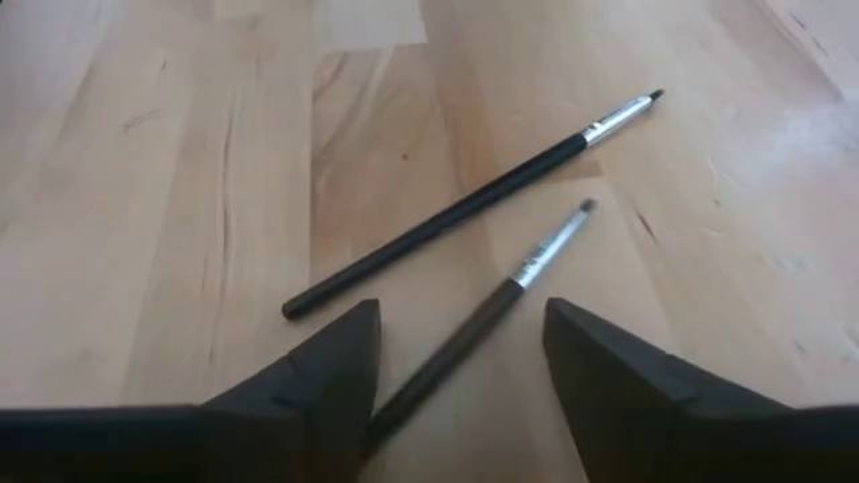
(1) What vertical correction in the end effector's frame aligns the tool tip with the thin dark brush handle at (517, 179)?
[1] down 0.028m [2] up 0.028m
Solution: [2]
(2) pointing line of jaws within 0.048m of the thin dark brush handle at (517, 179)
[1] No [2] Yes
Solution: [2]
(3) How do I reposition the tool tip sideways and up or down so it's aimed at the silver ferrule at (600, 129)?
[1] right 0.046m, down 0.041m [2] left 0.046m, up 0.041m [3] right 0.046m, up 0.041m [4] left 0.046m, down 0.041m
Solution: [3]
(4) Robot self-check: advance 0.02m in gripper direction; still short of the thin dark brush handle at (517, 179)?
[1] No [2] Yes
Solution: [2]
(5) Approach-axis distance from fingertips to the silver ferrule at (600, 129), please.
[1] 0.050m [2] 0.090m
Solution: [1]
